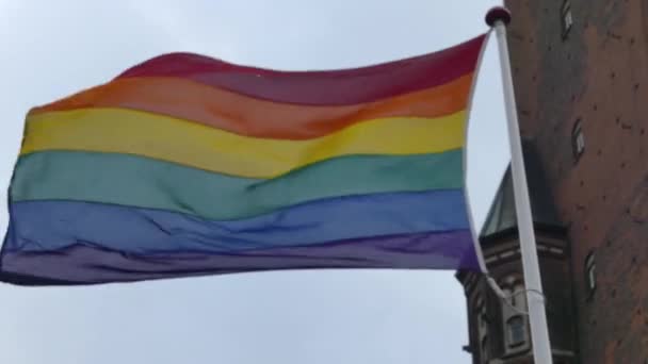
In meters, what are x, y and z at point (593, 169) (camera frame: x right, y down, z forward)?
(6.57, -0.30, 36.75)

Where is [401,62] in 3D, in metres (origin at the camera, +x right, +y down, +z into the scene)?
(0.92, -1.43, 17.98)

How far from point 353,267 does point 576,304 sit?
2129 centimetres

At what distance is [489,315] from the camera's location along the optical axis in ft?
125

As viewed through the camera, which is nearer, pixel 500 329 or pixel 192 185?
pixel 192 185

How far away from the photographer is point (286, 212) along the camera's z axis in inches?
674

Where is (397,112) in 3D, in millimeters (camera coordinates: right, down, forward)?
(850, -813, 17531)

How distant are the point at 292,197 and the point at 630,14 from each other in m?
20.0

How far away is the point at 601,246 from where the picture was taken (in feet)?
116

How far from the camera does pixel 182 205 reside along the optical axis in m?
17.8

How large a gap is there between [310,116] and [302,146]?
473 mm

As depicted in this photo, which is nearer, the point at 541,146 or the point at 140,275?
the point at 140,275

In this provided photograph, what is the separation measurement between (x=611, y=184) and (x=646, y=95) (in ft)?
8.49

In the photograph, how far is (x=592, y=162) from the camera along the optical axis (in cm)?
3694

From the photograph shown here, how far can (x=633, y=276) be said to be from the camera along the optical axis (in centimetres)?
3291

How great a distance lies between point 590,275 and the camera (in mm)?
36125

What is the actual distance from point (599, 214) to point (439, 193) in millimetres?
19953

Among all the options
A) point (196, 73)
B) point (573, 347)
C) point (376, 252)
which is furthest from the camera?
point (573, 347)

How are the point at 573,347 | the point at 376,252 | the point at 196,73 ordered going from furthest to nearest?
the point at 573,347 → the point at 196,73 → the point at 376,252

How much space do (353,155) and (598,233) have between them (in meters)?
19.4

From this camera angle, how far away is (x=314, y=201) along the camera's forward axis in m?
17.1

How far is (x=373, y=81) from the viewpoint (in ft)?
59.2
